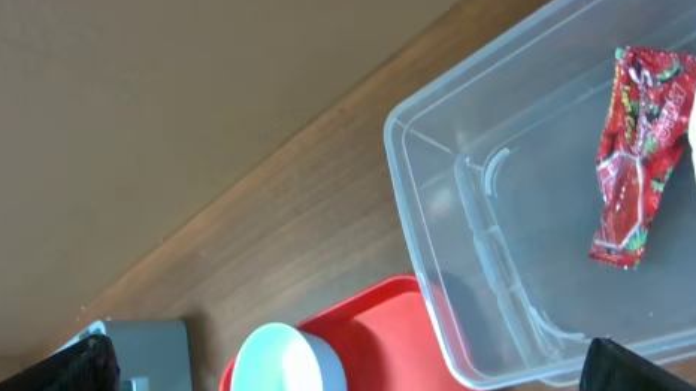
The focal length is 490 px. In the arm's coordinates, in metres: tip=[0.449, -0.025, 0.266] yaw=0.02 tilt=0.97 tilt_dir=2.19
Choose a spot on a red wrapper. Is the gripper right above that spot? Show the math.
Red wrapper: at (657, 78)
Where the gripper would land: (631, 351)
Gap right in the image ~ 0.045 m
Gap up in the image ~ 0.159 m
Image right, in the arm's axes = (cos(yaw), sin(yaw)) = (cos(0.02), sin(0.02)) = (1.000, 0.020)
Image up, in the arm's axes = (-sin(yaw), cos(yaw)) = (-0.020, 1.000)
Move = gap right * image right + gap up * image up = 0.045 * (1.000, 0.020) + 0.159 * (-0.020, 1.000) = (0.042, 0.160) m
Target = tip + move = (0.449, -0.025) + (0.042, 0.160) = (0.491, 0.135) m
Distance to move = sqrt(0.042**2 + 0.160**2) = 0.165 m
Lined up (within 0.02 m)? 0.165 >= 0.02, so no
